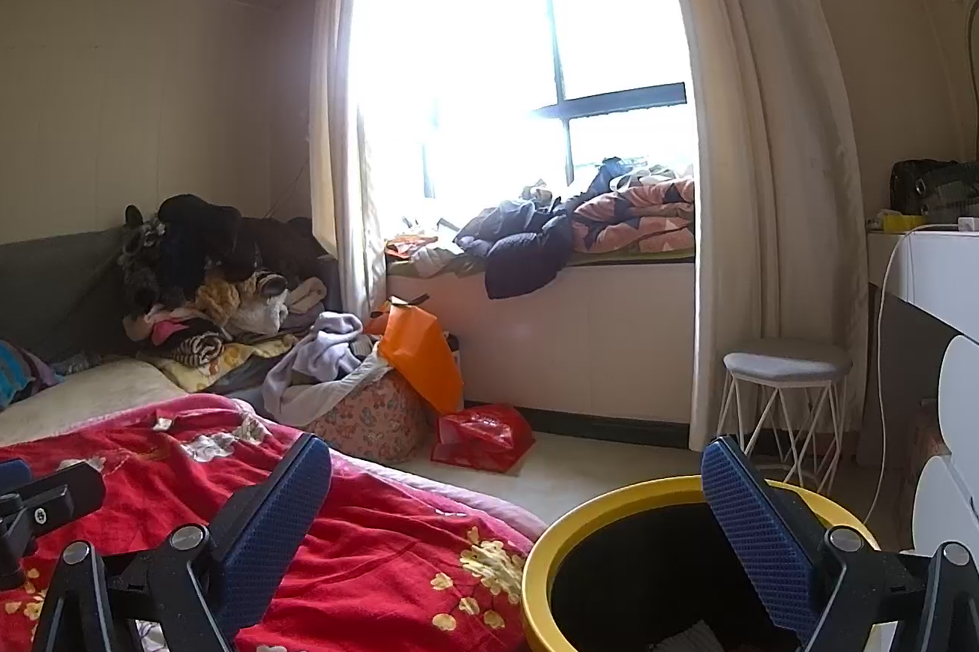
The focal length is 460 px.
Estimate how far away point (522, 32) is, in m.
2.294
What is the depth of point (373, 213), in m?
2.012
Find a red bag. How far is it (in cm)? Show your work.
Pixel: (488, 438)
Endpoints: (437, 438), (533, 438)
Size in pixels = 533 - 437 = 96 px
Physical size ≈ 35.1 cm
Depth = focal length · physical size / size in pixels = 460 · 35.1 / 96 = 168.2 cm
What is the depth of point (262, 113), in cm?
245.0
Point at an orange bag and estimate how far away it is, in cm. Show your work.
Pixel: (413, 344)
Endpoints: (388, 315), (462, 391)
Size in pixels = √((462 - 388)² + (391 - 315)²) = 106 px
Physical size ≈ 40.7 cm
Depth = focal length · physical size / size in pixels = 460 · 40.7 / 106 = 176.6 cm
